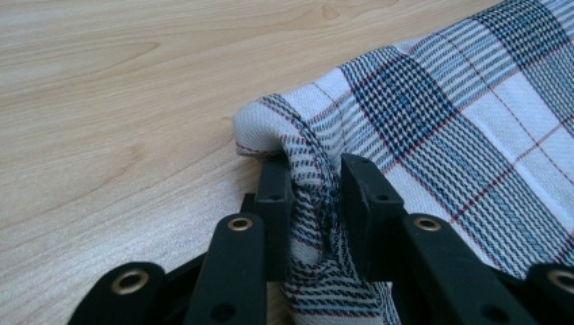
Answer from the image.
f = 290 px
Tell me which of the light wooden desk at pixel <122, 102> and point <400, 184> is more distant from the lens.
The light wooden desk at pixel <122, 102>.
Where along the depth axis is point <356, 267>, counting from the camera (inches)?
3.2 in.
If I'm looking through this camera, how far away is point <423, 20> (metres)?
0.192 m.
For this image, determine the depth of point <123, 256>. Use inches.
3.8 in.
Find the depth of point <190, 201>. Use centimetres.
11.0 cm.
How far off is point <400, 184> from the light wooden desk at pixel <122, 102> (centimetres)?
12.1 cm.
